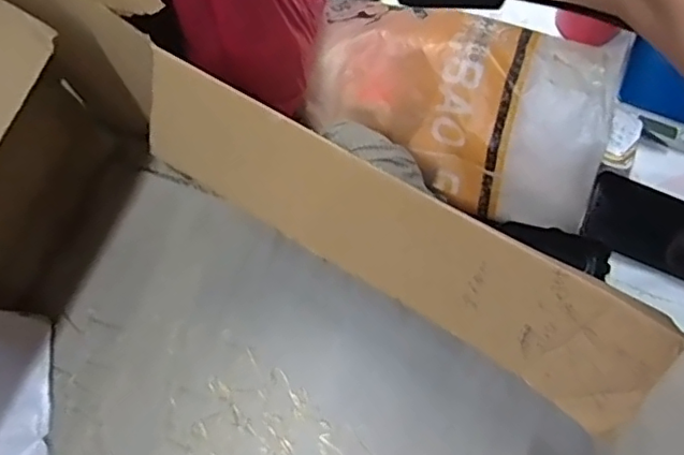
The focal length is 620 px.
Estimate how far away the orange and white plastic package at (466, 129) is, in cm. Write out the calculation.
Edges: (308, 84), (607, 140)
Actual span ≈ 28.2 cm
Apparent span = √((607 - 308)² + (140 - 84)²) = 304 px
Distance from the camera = focal length × actual span / apparent span = 620 × 28.2 / 304 = 57.5 cm
